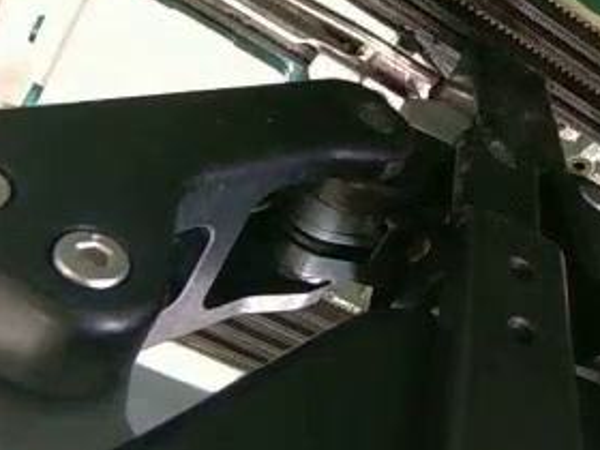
[request] Compare point column 11, row 35 with point column 208, row 226: which one is closer to the camera?
[reply] point column 208, row 226
[request] Tell me the distance from the viewpoint to point column 178, row 121.
[reply] 0.097 meters
[request] Straight-line distance, point column 208, row 226 to point column 296, row 256?
[reply] 0.020 meters
[request] Camera-to-point column 296, row 256 range?
[reply] 0.112 meters
[request] Point column 303, row 116 vs point column 7, row 288: is the first one nearer the camera? Write 1 for yes and 0 for no.
[reply] 0
